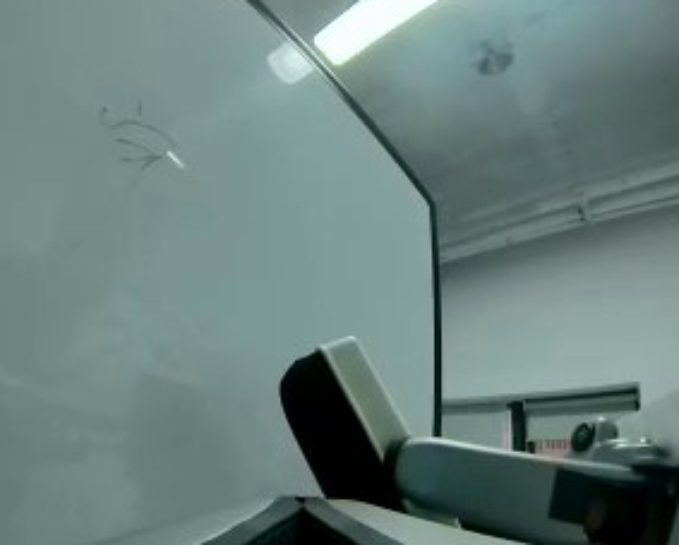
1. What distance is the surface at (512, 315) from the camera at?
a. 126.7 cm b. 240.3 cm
b
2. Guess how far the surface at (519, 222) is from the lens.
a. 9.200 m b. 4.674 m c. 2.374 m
c
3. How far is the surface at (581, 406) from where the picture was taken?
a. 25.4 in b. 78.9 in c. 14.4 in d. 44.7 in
b
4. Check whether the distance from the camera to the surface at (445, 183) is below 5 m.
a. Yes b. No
a
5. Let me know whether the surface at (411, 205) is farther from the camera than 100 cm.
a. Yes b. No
b
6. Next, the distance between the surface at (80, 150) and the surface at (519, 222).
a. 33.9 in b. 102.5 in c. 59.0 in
b
